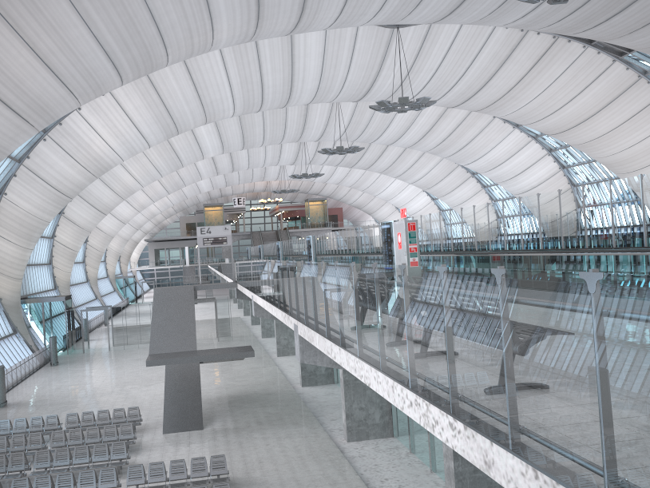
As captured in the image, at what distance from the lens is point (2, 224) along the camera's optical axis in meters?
42.7

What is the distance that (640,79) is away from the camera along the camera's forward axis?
4665 centimetres

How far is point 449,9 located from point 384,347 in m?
29.1

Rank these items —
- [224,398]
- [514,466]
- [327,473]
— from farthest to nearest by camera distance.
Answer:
[224,398] → [327,473] → [514,466]

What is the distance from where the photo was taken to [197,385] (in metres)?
28.5

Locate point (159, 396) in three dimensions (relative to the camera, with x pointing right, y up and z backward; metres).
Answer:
(-7.54, -6.93, -32.29)

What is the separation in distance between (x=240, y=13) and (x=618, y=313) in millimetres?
27761

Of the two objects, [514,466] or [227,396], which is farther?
[227,396]

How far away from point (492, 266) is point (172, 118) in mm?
33510

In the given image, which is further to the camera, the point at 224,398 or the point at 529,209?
the point at 224,398

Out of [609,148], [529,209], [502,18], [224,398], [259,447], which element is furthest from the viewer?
[609,148]

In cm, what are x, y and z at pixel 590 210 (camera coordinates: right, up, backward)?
(540, 68, -1440)

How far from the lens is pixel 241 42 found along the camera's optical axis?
33057mm

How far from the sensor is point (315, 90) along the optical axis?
47.8 metres

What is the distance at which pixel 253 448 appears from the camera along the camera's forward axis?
22.7 m

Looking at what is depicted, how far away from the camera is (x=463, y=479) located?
1322 centimetres

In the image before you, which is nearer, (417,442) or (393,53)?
(417,442)

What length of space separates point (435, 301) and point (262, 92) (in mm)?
42380

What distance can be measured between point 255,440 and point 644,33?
88.9 feet

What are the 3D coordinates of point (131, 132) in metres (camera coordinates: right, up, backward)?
(-12.15, 6.97, -44.37)

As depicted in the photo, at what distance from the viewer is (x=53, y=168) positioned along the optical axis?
42.8 m

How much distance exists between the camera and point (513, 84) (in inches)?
1900

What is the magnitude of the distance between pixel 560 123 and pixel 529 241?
125 ft
